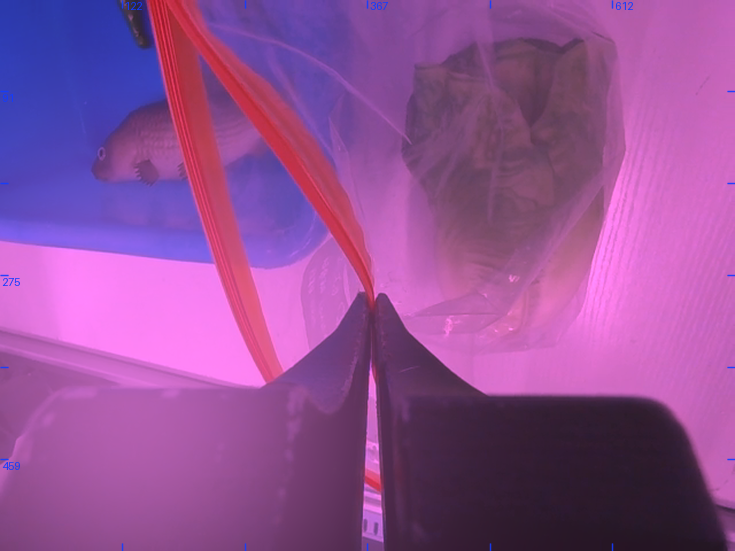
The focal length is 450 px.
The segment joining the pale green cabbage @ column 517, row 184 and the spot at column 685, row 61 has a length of 12 centimetres.
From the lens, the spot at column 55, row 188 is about 34 centimetres away.
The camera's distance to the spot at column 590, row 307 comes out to 33 centimetres.
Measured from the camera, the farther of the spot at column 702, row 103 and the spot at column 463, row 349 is the spot at column 463, row 349.
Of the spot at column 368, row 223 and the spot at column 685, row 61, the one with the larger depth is the spot at column 368, row 223.
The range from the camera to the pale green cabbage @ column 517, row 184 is 31 centimetres.
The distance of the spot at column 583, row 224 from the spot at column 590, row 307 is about 6 centimetres.
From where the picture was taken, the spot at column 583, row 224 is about 31 centimetres away.
